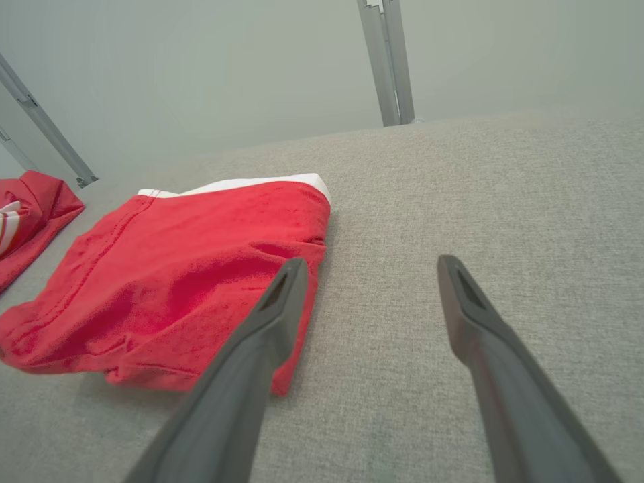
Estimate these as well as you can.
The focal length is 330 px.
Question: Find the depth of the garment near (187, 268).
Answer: 18.0 centimeters

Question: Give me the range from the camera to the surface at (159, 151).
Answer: 98.2 centimeters

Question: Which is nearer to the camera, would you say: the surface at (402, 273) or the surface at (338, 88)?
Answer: the surface at (402, 273)

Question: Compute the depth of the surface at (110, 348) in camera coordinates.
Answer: 16.4 centimeters

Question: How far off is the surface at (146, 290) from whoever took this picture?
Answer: 17.5 centimeters

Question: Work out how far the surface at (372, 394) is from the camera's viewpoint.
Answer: 16.0 centimeters

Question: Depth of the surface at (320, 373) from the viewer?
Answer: 17.7 centimeters

